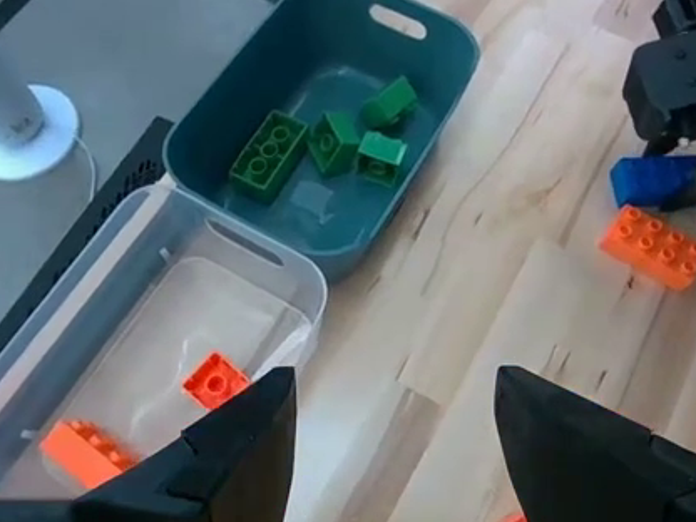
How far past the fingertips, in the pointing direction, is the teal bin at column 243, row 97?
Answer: To be level with the teal bin at column 243, row 97, the gripper must still advance 12.5 inches.
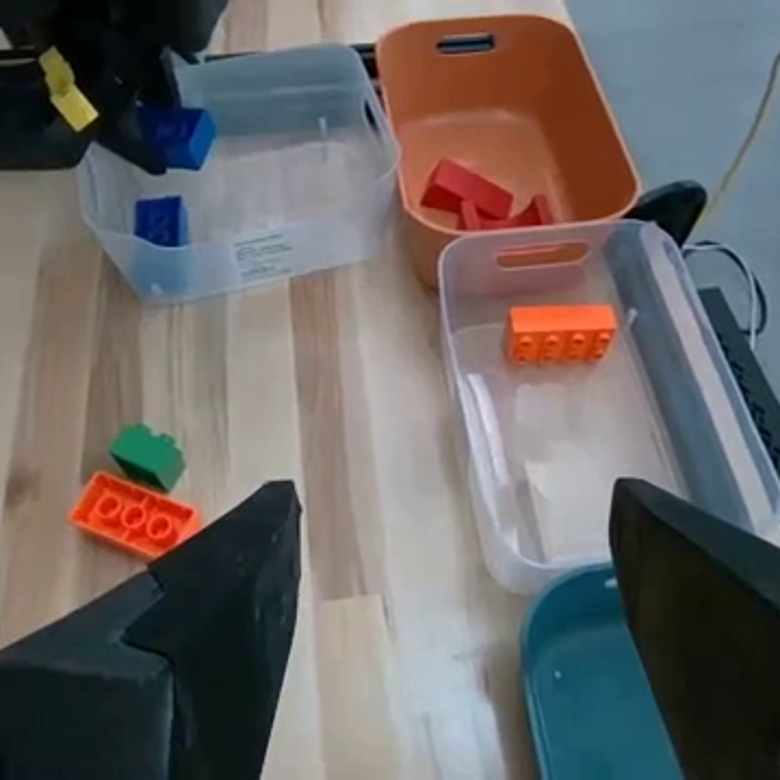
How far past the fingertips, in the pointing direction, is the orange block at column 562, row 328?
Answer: To be level with the orange block at column 562, row 328, the gripper must still advance 12.8 inches.
